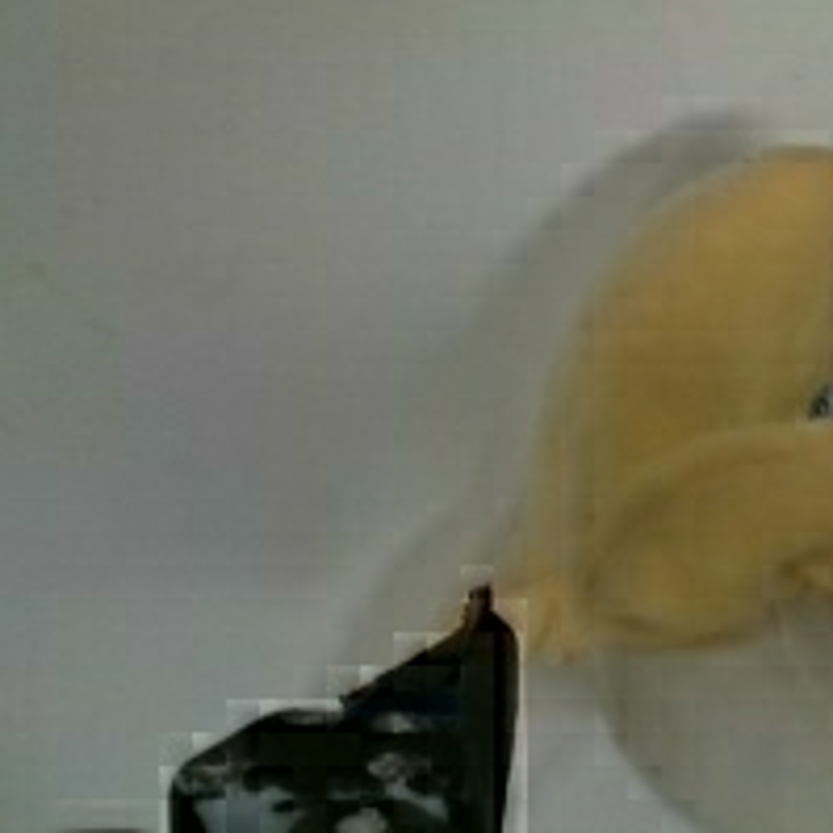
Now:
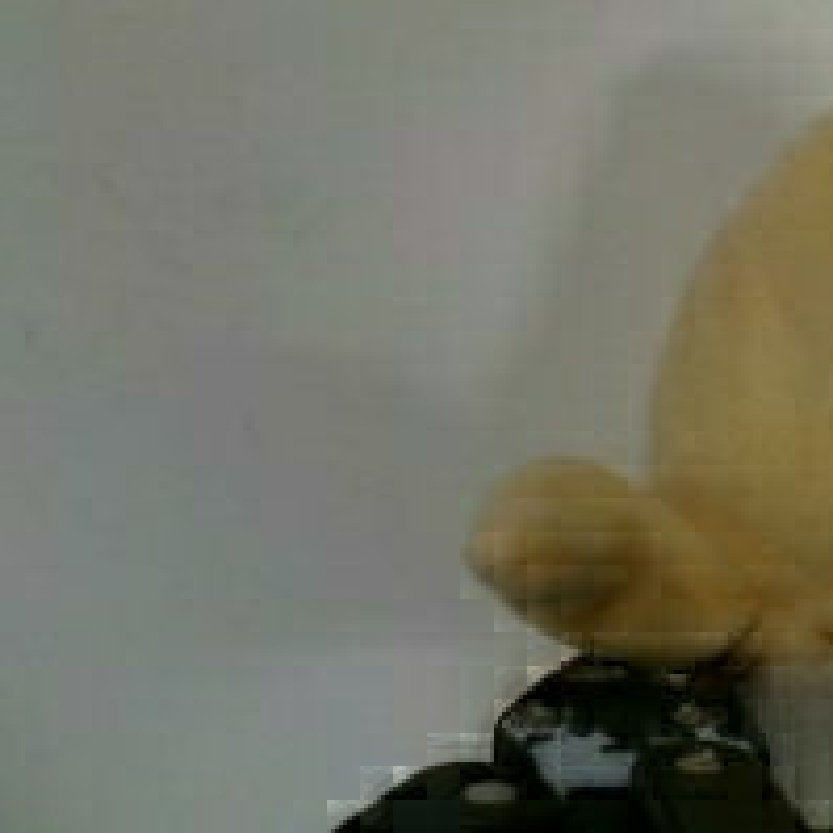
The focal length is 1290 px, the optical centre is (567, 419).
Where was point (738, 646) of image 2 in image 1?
moved
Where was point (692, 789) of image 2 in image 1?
on the gripper
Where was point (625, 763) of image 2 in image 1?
on the gripper
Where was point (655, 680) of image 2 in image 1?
on the gripper
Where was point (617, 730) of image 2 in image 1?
on the gripper
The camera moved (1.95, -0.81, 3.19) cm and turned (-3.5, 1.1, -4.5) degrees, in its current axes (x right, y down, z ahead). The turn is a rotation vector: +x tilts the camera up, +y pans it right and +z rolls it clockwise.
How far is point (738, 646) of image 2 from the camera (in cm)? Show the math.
In image 1: it moved, so can't triangulate
Estimated depth ≈ 14.8 cm
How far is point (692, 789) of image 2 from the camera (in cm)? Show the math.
In image 1: it moves with the camera, so can't triangulate
Estimated depth ≈ 10.8 cm
